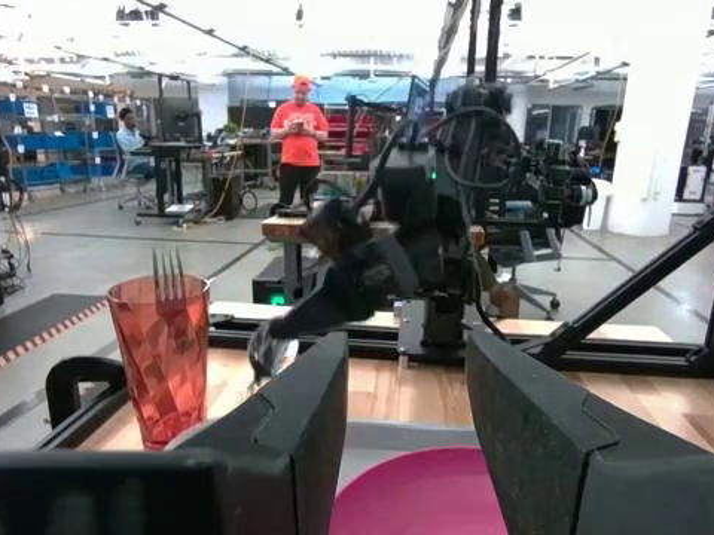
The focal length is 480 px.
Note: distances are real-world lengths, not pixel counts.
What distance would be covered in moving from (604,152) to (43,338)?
16.473ft

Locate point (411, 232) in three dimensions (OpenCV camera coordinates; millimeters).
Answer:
(56, -36, 492)

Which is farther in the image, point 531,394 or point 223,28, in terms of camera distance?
point 223,28

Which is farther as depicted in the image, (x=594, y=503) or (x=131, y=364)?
(x=131, y=364)

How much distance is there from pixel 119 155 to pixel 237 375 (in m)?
5.681

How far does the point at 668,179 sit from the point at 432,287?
15.748 ft

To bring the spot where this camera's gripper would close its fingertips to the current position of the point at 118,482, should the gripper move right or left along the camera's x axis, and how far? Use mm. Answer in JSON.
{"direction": "left", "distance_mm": 30}

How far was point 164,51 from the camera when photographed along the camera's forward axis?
514.4 cm

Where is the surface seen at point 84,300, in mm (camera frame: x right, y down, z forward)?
(-1819, 224, 3237)

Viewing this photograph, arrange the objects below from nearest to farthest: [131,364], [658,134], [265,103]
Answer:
[131,364] < [658,134] < [265,103]

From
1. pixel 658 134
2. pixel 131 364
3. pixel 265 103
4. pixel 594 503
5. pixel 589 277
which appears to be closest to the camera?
pixel 594 503

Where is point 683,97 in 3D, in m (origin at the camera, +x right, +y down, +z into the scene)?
(2.909, -1.517, 4.186)

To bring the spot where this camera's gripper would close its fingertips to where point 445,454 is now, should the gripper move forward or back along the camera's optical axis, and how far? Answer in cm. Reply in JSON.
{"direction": "forward", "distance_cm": 33.3}

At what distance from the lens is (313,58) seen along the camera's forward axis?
5001 millimetres

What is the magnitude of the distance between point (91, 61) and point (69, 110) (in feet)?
1.950

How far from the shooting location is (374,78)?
503.4cm

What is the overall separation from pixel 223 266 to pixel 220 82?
2485 mm

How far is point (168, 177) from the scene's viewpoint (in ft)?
17.917

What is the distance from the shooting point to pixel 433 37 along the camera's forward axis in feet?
15.843

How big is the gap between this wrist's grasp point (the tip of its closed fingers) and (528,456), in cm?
3.9

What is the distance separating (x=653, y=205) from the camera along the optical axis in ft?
14.663

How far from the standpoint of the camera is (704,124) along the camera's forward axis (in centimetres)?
501.3

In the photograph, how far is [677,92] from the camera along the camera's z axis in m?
4.184

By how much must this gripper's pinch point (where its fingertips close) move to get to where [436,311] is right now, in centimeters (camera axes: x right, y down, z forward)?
(9.4, 3.9, 53.6)

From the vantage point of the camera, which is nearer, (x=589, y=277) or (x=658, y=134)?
(x=589, y=277)

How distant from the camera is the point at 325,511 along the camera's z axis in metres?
0.079
